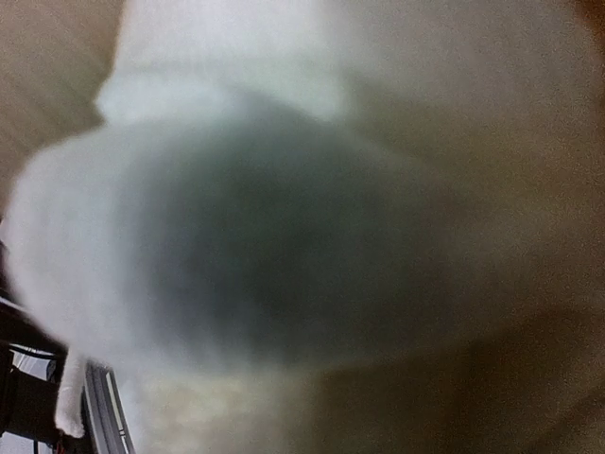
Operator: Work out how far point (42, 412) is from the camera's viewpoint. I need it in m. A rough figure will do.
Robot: approx. 0.19 metres
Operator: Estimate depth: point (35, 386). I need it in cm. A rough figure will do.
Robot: approx. 20 centimetres
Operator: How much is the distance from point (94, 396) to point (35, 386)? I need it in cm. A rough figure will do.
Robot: approx. 6 centimetres
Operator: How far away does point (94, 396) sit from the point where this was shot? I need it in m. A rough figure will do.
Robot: approx. 0.24 metres
